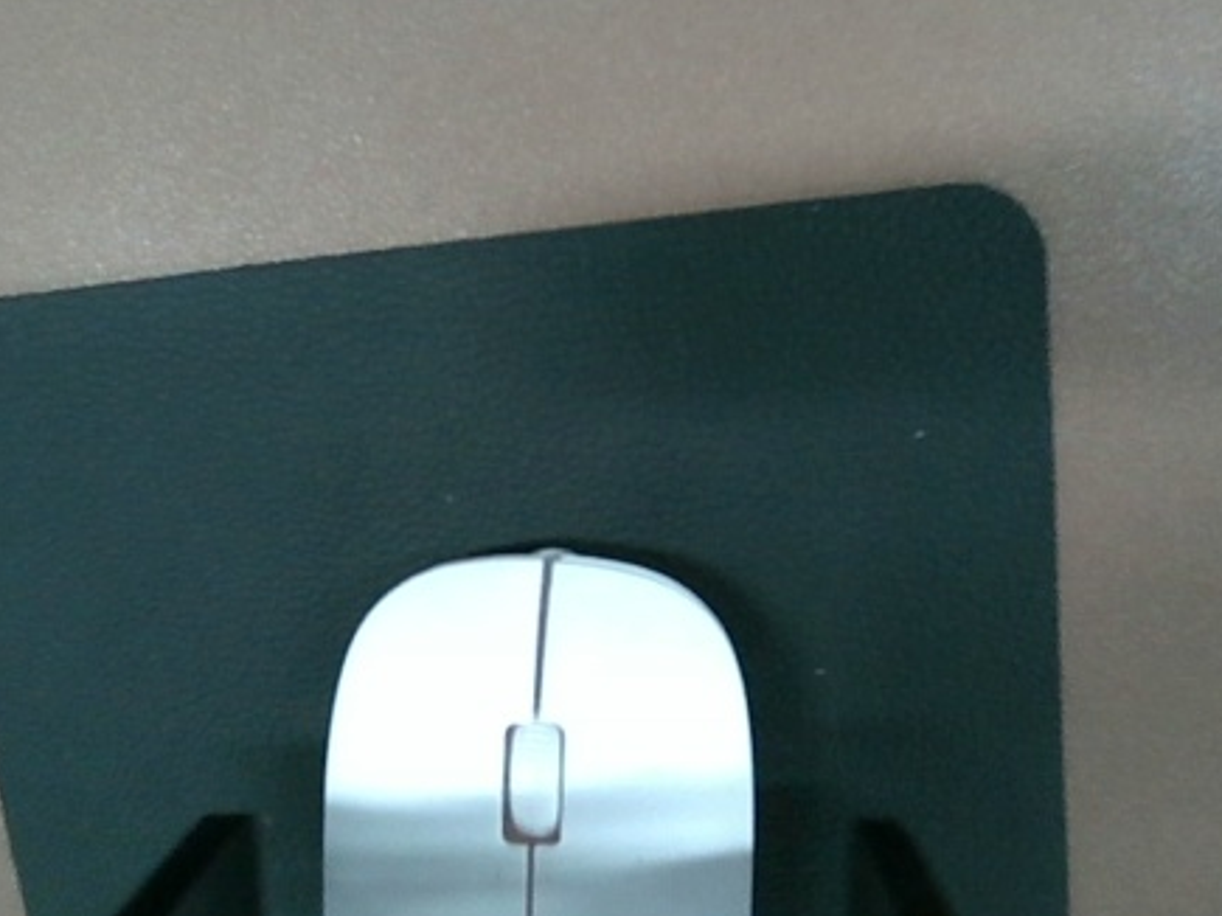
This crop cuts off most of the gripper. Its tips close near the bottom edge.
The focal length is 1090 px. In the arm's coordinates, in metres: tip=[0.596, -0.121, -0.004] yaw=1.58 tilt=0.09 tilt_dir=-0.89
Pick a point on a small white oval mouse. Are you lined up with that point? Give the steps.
Small white oval mouse: at (537, 847)
Where the gripper would land: (552, 887)
Error right in the image ≈ 0.002 m
Error up in the image ≈ 0.020 m
Image right, in the arm's axes = (cos(yaw), sin(yaw)) = (cos(1.58), sin(1.58)) = (-0.009, 1.000)
Image up, in the arm's axes = (-sin(yaw), cos(yaw)) = (-1.000, -0.009)
Move = error right × image right + error up × image up = 0.002 × (-0.009, 1.000) + 0.020 × (-1.000, -0.009) = (-0.020, 0.002) m
New position = tip + move = (0.596, -0.121) + (-0.020, 0.002) = (0.576, -0.119) m
Distance to move = √((-0.020)² + 0.002²) = 0.02010 m
Lined up (within 0.02 m)? 0.02010 ≥ 0.02, so no
